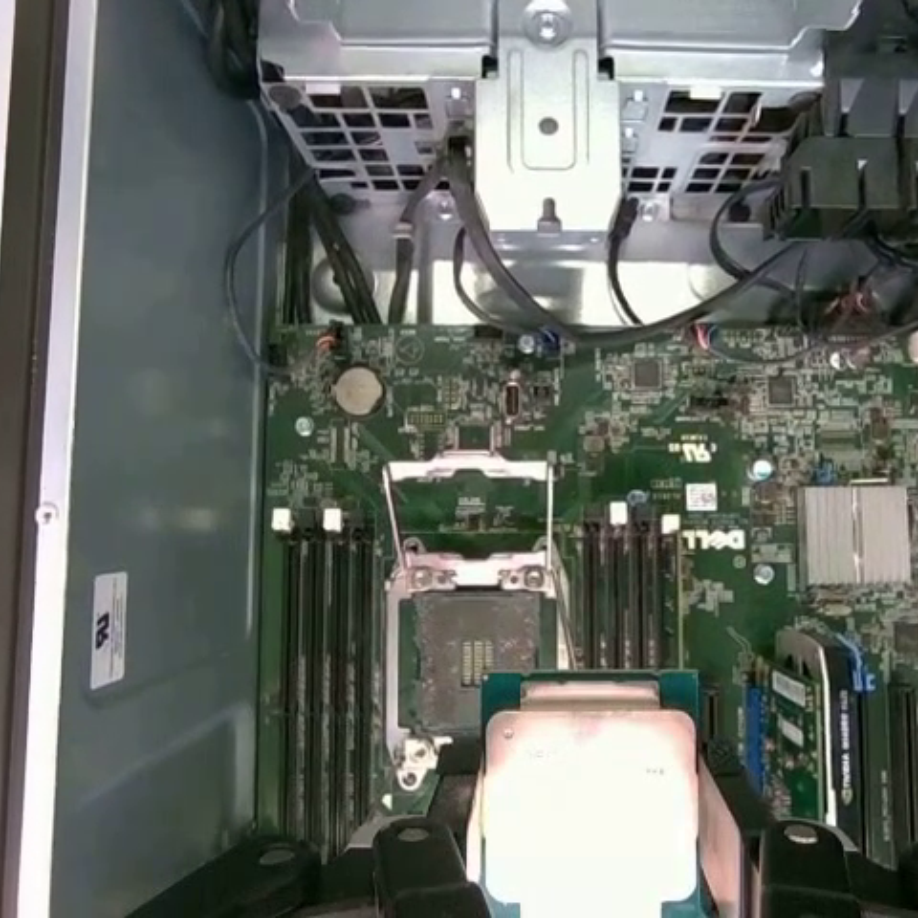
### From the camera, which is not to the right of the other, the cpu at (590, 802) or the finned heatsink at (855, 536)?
the cpu

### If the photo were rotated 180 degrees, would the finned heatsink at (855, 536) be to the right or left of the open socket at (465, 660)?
left

